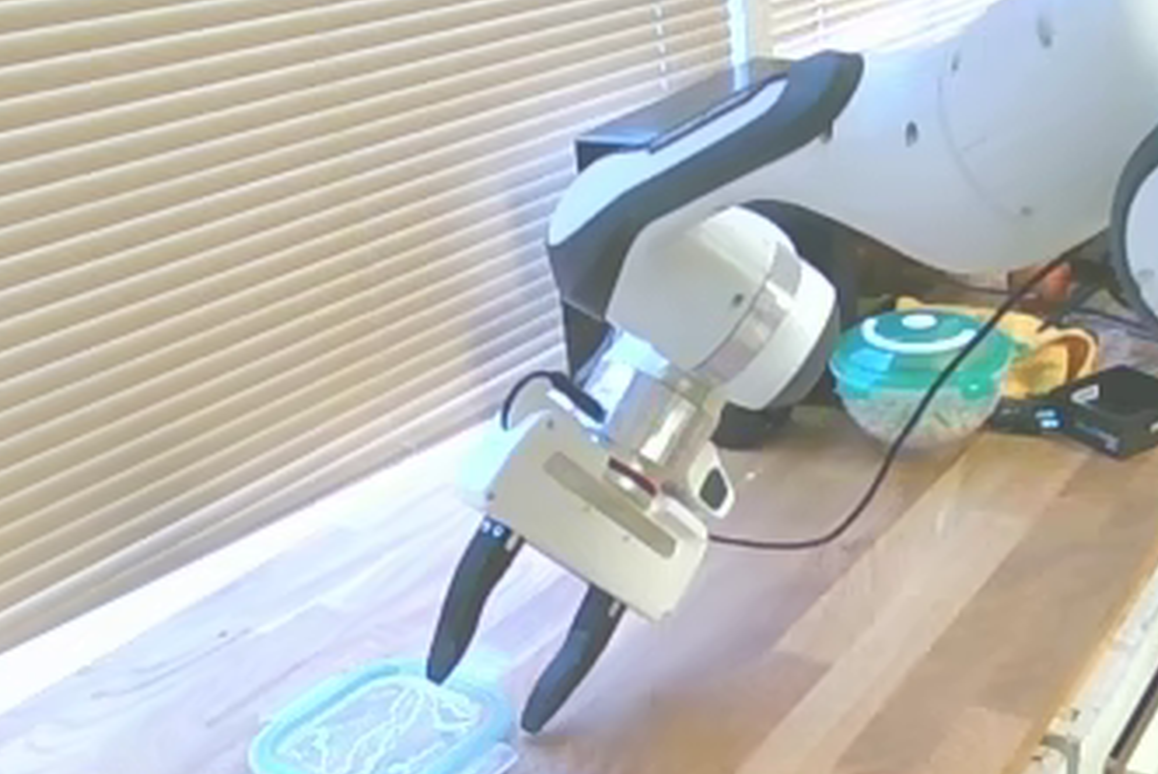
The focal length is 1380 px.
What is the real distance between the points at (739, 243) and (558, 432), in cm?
15.7
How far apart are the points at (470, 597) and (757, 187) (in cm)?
31.0
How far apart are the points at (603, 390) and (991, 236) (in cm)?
31.6
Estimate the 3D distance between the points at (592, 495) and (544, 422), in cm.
6.8
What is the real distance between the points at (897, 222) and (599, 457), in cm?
28.3
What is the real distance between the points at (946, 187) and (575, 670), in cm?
42.9
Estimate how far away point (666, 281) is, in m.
0.756
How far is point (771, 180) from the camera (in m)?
0.665
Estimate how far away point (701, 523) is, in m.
0.920
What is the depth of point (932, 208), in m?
0.623
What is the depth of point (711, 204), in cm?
69.6
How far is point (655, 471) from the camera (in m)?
0.871
